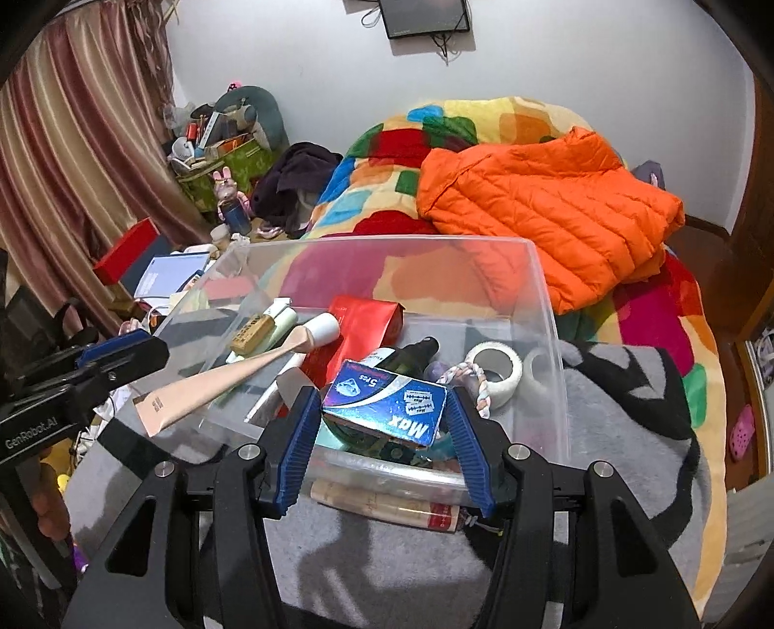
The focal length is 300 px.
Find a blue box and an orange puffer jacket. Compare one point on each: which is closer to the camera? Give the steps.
Blue box: at (372, 400), depth ≈ 11.8 cm
Orange puffer jacket: at (598, 226), depth ≈ 30.6 cm
Comparison: 11.8 < 30.6
Answer: blue box
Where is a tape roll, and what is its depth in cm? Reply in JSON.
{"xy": [493, 357], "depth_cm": 18.1}
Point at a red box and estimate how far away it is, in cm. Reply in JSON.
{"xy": [141, 234], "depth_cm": 79.5}
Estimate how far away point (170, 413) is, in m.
0.112
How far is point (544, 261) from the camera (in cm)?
34.3
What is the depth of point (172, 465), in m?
0.064
